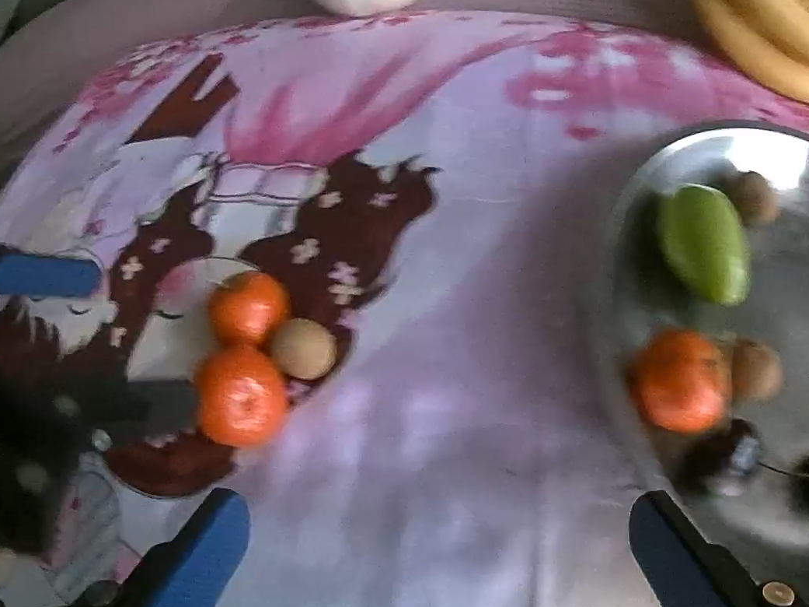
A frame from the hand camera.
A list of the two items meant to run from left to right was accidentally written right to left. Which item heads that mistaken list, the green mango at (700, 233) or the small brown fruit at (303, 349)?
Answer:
the green mango
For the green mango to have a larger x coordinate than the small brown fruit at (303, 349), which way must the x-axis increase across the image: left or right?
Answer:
right
